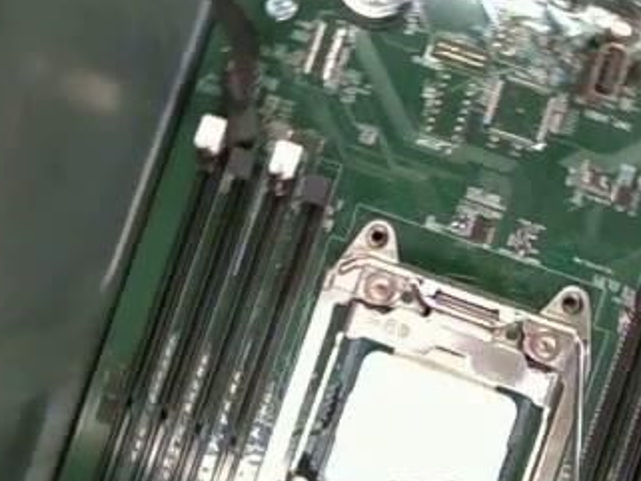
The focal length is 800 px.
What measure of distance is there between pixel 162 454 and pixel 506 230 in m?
0.11

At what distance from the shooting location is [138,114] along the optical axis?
19.4 centimetres

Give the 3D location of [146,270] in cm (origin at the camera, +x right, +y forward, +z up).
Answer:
(-4.9, 22.5, -0.8)

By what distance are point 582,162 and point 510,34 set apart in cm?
4.0

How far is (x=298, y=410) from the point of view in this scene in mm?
223

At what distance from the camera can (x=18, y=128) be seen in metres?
0.13

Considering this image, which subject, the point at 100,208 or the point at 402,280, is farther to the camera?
the point at 402,280

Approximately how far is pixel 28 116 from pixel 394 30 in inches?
4.46

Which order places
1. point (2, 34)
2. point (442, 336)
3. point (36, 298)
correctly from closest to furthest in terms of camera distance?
point (2, 34), point (36, 298), point (442, 336)

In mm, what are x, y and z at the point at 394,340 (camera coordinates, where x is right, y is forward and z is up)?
(19, 214, -26)

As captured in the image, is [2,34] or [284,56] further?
[284,56]

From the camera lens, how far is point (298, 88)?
219 millimetres

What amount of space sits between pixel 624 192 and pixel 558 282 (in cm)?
3.0

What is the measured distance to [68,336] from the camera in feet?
0.68

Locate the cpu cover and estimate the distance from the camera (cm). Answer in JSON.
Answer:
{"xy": [460, 320], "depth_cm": 21.4}

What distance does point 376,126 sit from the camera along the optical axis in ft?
0.72

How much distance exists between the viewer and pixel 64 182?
0.16 m

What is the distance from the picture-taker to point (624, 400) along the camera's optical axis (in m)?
0.21
